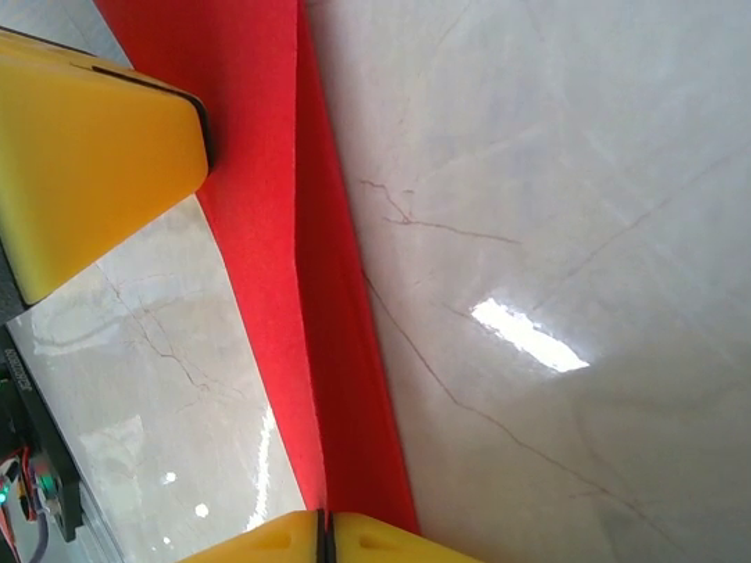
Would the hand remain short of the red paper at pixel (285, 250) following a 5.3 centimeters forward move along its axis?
no
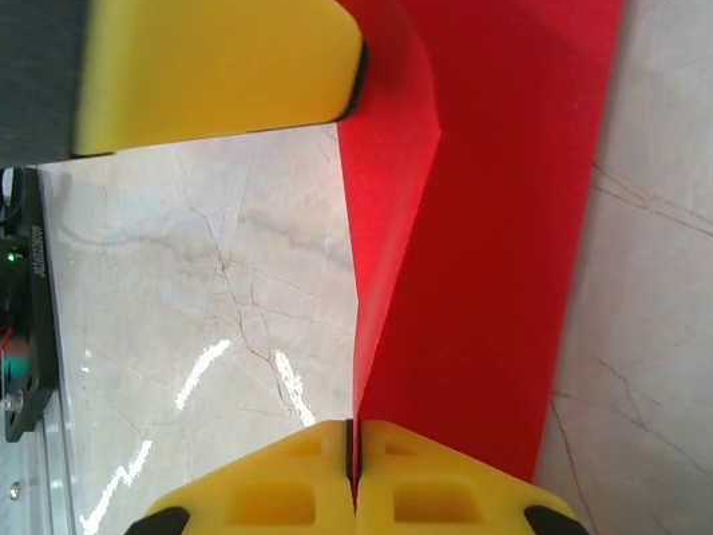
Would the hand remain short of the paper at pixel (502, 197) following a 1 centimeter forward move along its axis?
yes
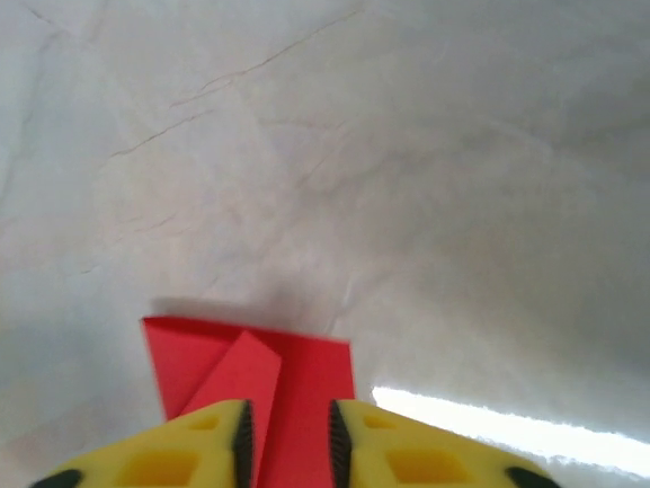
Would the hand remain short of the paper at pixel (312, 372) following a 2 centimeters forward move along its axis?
yes
